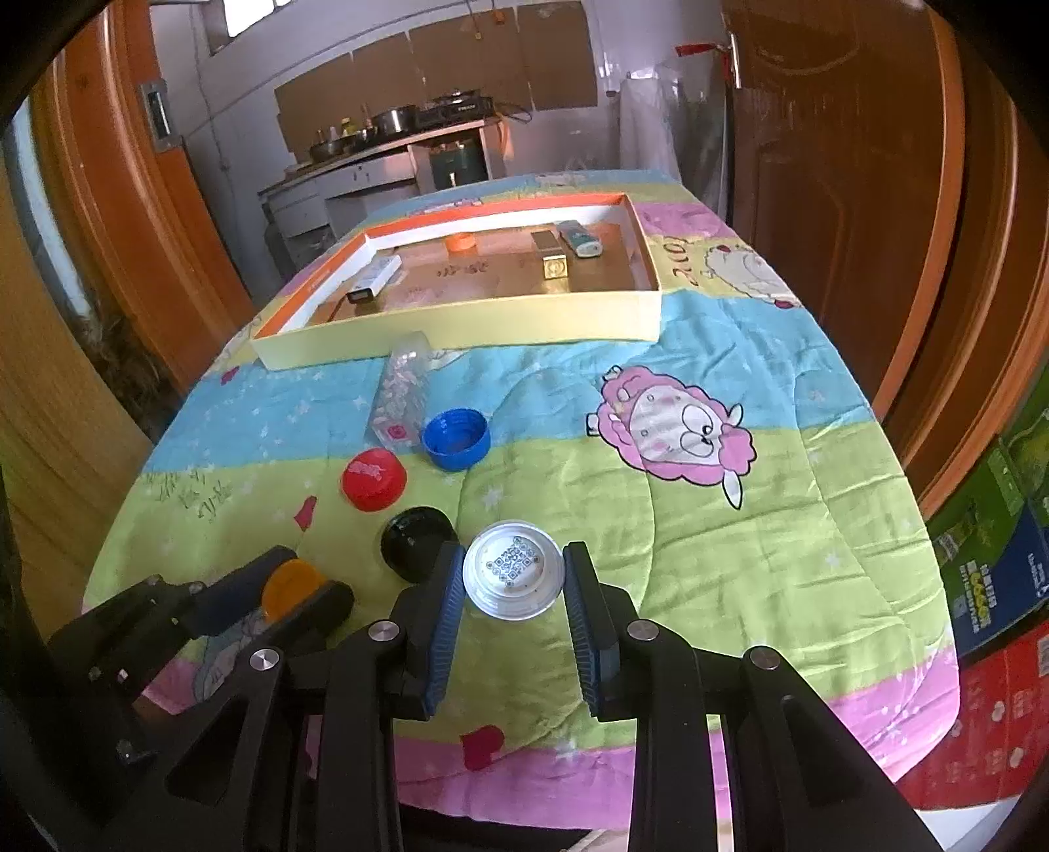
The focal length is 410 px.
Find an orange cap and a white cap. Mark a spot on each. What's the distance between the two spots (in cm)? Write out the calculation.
Orange cap: pixel (292, 587), depth ≈ 13.2 cm
White cap: pixel (513, 579), depth ≈ 11.5 cm
Gap in the image plane ≈ 8.7 cm
Depth gap = 13.2 - 11.5 = 1.7 cm
Total distance = √(gap in the image plane² + depth gap²) = √(8.7² + 1.7²) = 8.9 cm
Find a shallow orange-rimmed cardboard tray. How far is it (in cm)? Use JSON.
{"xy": [459, 328], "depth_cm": 23.5}
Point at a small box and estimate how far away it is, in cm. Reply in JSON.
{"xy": [554, 259], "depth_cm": 27.5}
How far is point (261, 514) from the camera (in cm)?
18.6
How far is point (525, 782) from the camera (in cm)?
9.6
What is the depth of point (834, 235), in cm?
44.1
